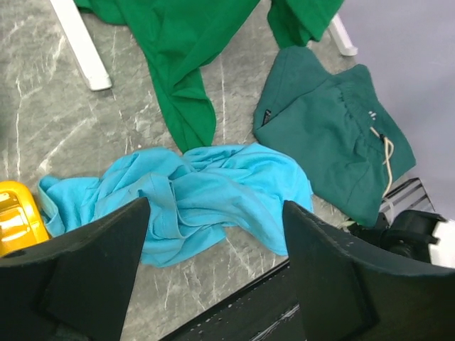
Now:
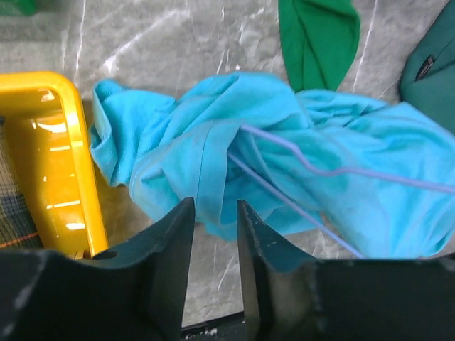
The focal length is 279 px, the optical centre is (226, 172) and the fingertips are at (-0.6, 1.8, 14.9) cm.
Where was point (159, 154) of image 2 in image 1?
[97, 215]
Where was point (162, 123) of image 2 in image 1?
[94, 195]
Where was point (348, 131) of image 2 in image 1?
[223, 169]
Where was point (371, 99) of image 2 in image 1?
[233, 145]
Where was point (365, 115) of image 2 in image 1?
[231, 156]
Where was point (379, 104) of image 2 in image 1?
[240, 147]
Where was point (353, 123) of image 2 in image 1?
[226, 164]
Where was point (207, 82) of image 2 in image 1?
[119, 161]
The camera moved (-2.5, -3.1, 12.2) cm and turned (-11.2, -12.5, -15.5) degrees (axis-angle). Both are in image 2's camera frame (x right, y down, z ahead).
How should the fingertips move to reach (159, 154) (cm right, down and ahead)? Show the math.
In image 1: (97, 215)
Lens distortion: small
Without the rotation = (97, 215) rotated by (11.2, 12.5, 15.5) degrees = (166, 134)
Shift in y = 134 - 154 = -20 px
Pixels from centre = 134 - 172 = -38 px
Depth = (focal length · move down - pixels from centre · move ahead) / shift = (279 · (-3.1) - (-38) · 12.2) / (-20) = (-864.9 - (-463.6)) / (-20) = -401.3 / (-20) = 20.1 cm
Right of the camera = (x - centre x) · depth / focal length = (159 - 226) · 20.1 / 279 = -4.8 cm
Down from the camera = (y - centre y) · depth / focal length = (154 - 172) · 20.1 / 279 = -1.3 cm
Offset = (right, down, depth) - fingertips = (-4.8, -1.3, 20.1) - (-0.6, 1.8, 14.9) = (-4.2, -3.1, 5.2) cm
If I closed now, would that point be between the fingertips? no
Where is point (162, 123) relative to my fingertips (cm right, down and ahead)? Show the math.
In image 1: (94, 195)
Lens distortion: small
Without the rotation = (94, 195) rotated by (11.2, 12.5, 15.5) degrees = (167, 115)
Shift in y = 115 - 123 = -8 px, too small to triangulate
Estimated depth ≈ 22.3 cm
Right of the camera = (x - centre x) · depth / focal length = (162 - 226) · 22.3 / 279 = -5.1 cm
Down from the camera = (y - centre y) · depth / focal length = (123 - 172) · 22.3 / 279 = -3.9 cm
Offset = (right, down, depth) - fingertips = (-5.1, -3.9, 22.3) - (-0.6, 1.8, 14.9) = (-4.5, -5.7, 7.4) cm
If I closed now, would that point be between the fingertips? no
